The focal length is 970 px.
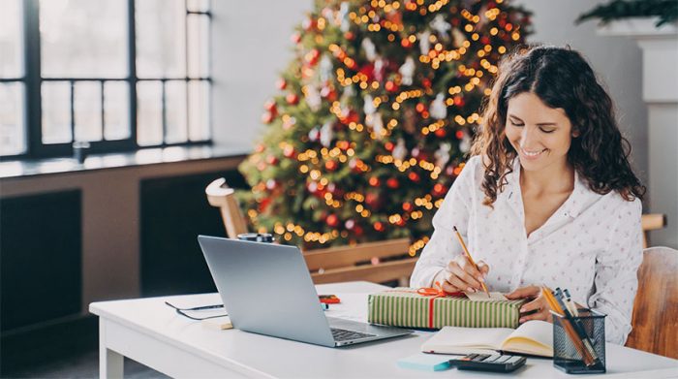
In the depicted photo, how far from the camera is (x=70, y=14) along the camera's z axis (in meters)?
5.35

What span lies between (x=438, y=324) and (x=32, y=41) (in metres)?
3.67

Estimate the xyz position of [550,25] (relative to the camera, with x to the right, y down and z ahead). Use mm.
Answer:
(1166, -902, 5320)

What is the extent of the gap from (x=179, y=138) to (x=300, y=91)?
1625mm

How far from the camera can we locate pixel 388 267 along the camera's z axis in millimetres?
3045

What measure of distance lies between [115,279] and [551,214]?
3407 millimetres

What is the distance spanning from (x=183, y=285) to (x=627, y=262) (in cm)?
379

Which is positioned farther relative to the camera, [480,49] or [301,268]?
[480,49]

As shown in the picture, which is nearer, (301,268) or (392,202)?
(301,268)

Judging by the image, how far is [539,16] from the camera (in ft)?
17.6

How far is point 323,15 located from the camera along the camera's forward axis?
15.5 ft

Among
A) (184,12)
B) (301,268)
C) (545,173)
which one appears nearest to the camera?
(301,268)

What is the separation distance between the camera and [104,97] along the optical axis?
18.4ft

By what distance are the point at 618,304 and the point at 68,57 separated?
157 inches

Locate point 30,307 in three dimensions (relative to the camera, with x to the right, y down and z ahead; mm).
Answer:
(-1528, 585, 4785)

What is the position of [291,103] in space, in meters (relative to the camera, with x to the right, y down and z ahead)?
(-0.24, -0.43, 4.82)

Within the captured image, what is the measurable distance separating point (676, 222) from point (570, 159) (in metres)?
2.72

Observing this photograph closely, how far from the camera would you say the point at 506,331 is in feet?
6.37

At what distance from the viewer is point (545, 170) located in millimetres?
2299

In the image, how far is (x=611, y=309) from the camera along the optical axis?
2137mm

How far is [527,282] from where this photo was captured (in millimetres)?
2234

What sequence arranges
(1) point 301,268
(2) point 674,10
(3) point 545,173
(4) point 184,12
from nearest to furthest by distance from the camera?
(1) point 301,268, (3) point 545,173, (2) point 674,10, (4) point 184,12
